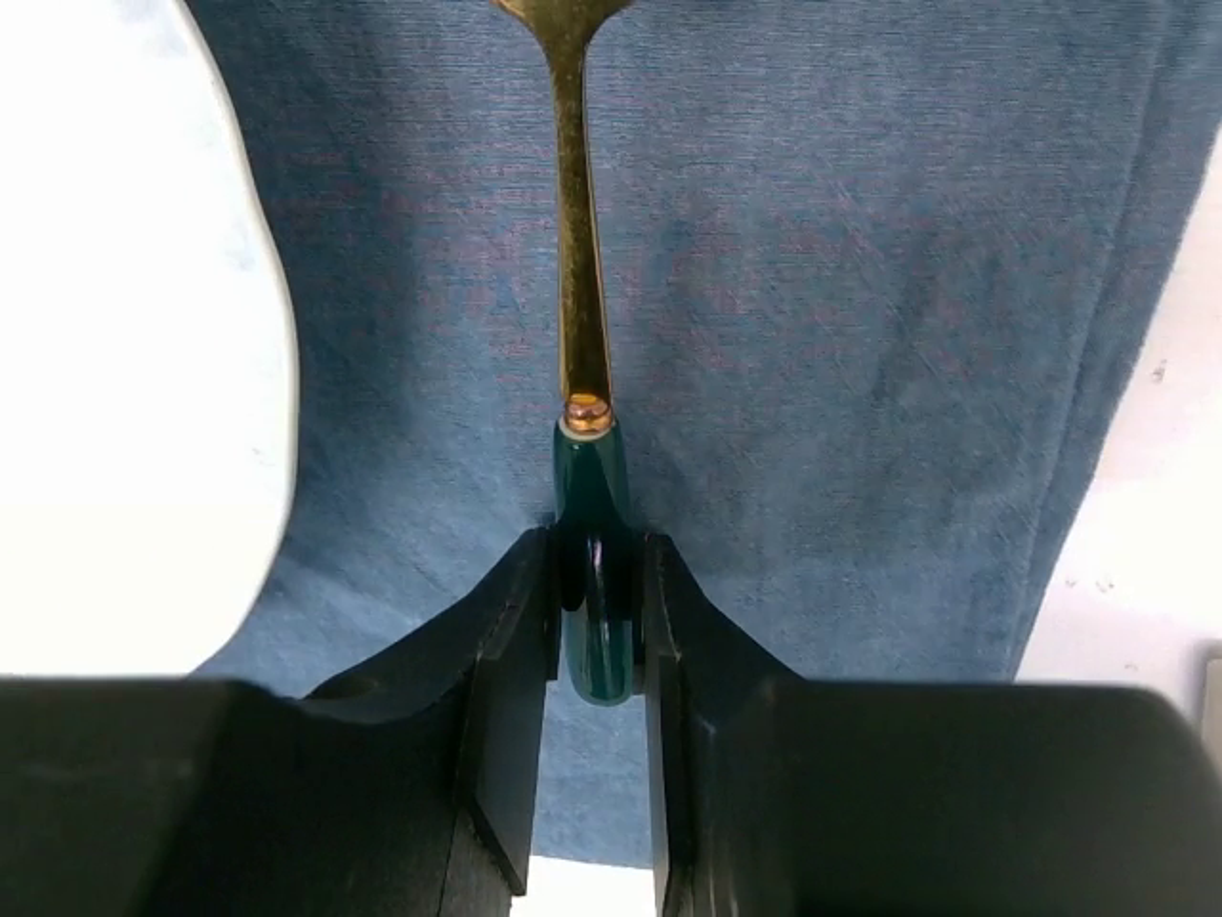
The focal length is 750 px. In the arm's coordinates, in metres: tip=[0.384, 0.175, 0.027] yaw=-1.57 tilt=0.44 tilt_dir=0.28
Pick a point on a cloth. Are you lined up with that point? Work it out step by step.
Cloth: at (892, 220)
Where the gripper would land: (598, 549)
Error right in the picture: about 0.048 m
Error up in the picture: about 0.064 m
Picture right, in the arm's axes = (cos(yaw), sin(yaw)) = (cos(-1.57), sin(-1.57)) = (0.001, -1.000)
Picture up, in the arm's axes = (-sin(yaw), cos(yaw)) = (1.000, 0.001)
Move = error right * picture right + error up * picture up = 0.048 * (0.001, -1.000) + 0.064 * (1.000, 0.001) = (0.064, -0.048) m
New position = tip + move = (0.384, 0.175) + (0.064, -0.048) = (0.448, 0.127) m
Distance to move = sqrt(0.064^2 + (-0.048)^2) = 0.080 m
Lined up (within 0.02 m)? 0.080 >= 0.02, so no
